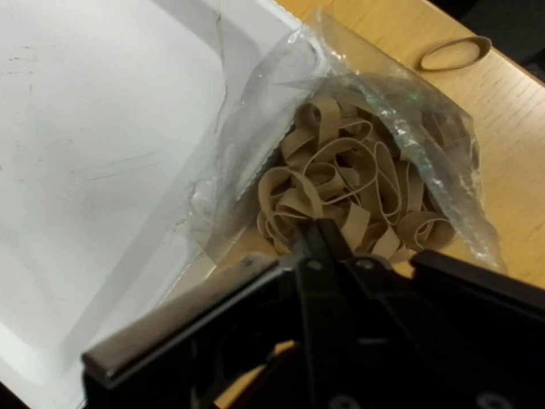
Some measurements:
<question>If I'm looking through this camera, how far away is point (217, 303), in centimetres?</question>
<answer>Roughly 10.6 cm from the viewpoint.</answer>
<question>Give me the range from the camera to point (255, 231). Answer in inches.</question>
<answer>Around 11.3 in.</answer>
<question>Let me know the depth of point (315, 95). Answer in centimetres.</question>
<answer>Roughly 24.7 cm from the viewpoint.</answer>
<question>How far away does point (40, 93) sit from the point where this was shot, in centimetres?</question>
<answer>The depth is 28.7 cm.</answer>
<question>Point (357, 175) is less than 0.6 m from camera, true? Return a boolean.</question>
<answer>true</answer>
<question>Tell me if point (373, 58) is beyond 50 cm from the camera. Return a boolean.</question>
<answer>false</answer>
